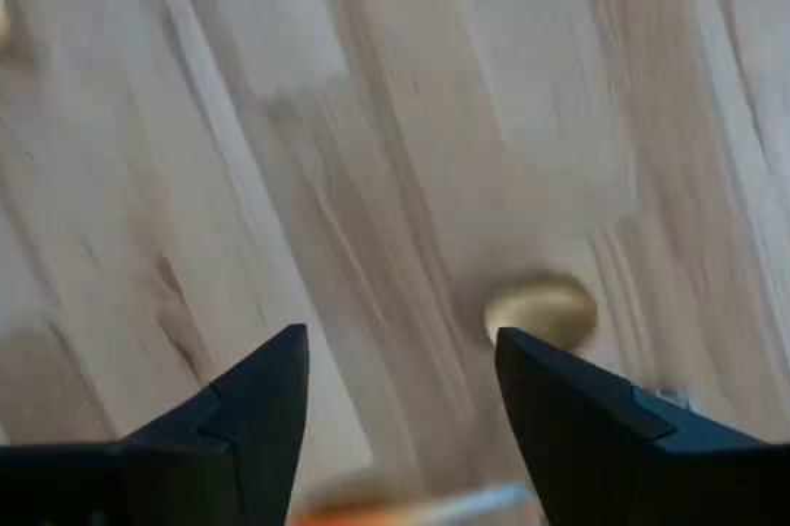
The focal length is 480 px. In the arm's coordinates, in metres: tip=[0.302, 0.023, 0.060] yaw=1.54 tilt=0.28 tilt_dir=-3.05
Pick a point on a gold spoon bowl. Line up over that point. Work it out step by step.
Gold spoon bowl: pixel (542, 310)
Spot straight below the gripper: (403, 298)
Error right in the image: about 0.052 m
Error up in the image: about -0.004 m
Image right, in the arm's axes = (cos(yaw), sin(yaw)) = (cos(1.54), sin(1.54)) = (0.031, 1.000)
Image up, in the arm's axes = (-sin(yaw), cos(yaw)) = (-1.000, 0.031)
Move = error right * image right + error up * image up = 0.052 * (0.031, 1.000) + (-0.004) * (-1.000, 0.031) = (0.006, 0.052) m
Target = tip + move = (0.302, 0.023) + (0.006, 0.052) = (0.308, 0.075) m
Distance to move = sqrt(0.006^2 + 0.052^2) = 0.052 m
Lined up already (within 0.02 m)? 0.052 >= 0.02, so no
